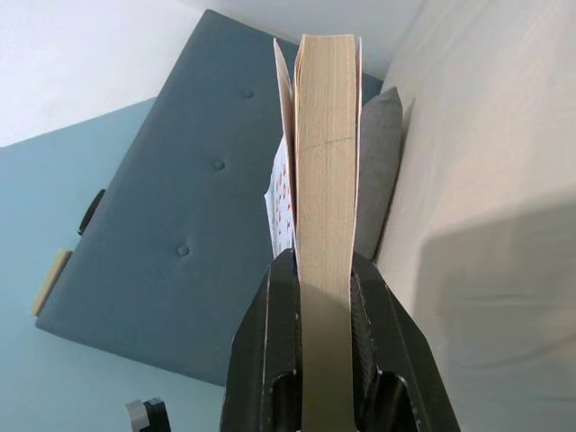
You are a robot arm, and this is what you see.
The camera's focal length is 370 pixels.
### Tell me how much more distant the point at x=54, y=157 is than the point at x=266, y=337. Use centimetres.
82.8

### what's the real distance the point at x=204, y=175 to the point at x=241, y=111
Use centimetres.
20.2

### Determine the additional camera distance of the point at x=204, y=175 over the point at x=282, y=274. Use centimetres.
77.2

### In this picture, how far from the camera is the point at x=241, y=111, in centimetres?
93.7

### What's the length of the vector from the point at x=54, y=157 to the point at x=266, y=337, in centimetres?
101.2

